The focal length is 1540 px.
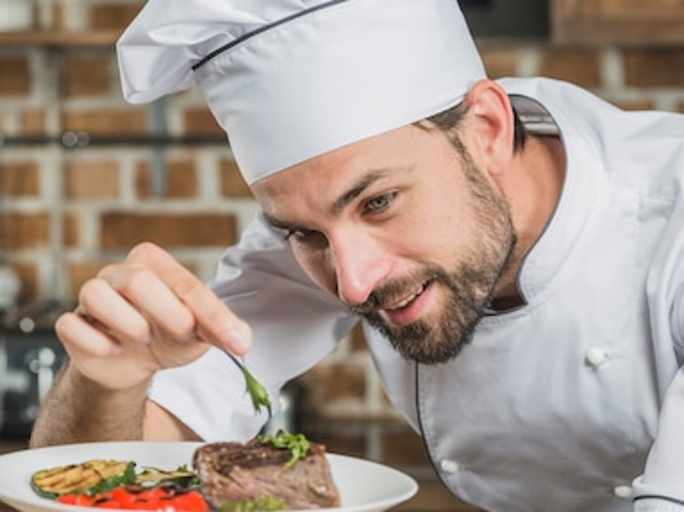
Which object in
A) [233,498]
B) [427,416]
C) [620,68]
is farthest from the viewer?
[620,68]

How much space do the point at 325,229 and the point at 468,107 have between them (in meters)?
0.21

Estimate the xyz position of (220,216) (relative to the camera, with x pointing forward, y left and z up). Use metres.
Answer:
(2.66, 0.21, 0.07)

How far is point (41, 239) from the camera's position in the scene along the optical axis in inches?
106

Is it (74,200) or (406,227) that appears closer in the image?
(406,227)

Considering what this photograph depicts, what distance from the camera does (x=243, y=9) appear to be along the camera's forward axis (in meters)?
1.28

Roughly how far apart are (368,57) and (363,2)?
0.15ft

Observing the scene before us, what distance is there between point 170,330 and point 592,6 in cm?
136

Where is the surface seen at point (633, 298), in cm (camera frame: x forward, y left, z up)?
(140, -27, -4)

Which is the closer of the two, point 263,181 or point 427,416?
point 263,181

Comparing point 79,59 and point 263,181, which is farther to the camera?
point 79,59

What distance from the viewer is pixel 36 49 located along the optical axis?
268 centimetres

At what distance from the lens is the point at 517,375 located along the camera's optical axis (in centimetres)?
146

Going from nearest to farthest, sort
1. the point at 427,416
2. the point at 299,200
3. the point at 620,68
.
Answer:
the point at 299,200, the point at 427,416, the point at 620,68

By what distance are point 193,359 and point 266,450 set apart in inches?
5.7

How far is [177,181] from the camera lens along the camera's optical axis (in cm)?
267

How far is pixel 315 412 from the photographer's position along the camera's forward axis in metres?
2.56

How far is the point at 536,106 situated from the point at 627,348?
0.87 feet

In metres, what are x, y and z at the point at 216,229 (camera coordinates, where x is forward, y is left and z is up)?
(2.66, 0.22, 0.05)

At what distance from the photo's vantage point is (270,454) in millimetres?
1083

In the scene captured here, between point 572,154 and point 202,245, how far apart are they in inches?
52.3

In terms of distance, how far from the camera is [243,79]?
1.32 m

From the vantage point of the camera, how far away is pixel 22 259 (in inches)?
106
